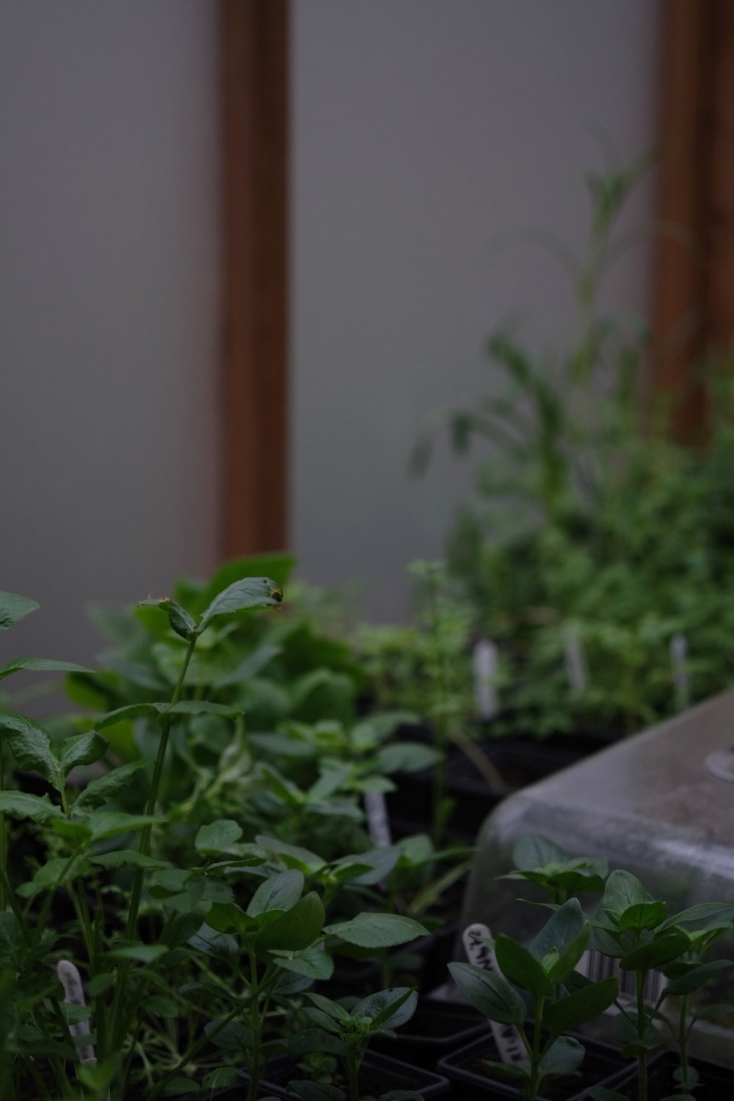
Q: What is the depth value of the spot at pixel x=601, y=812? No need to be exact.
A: 116 cm
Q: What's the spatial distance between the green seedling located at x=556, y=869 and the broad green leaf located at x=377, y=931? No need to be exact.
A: 12 cm
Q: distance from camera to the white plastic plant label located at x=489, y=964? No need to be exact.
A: 106 cm
